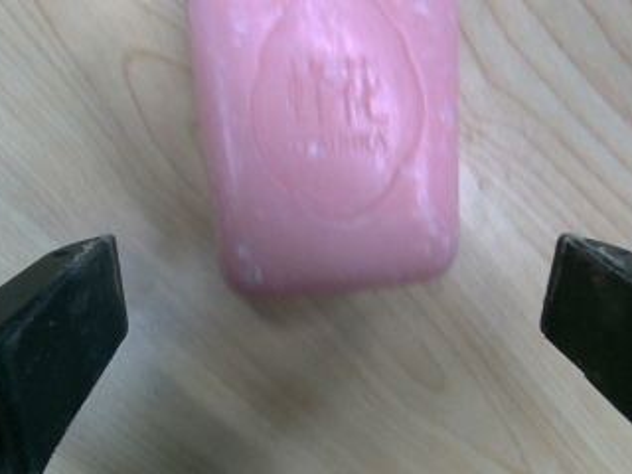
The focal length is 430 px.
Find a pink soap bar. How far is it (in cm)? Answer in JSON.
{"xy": [326, 74], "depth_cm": 7.8}
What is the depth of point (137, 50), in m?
0.101
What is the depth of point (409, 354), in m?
0.125
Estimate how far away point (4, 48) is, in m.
0.099
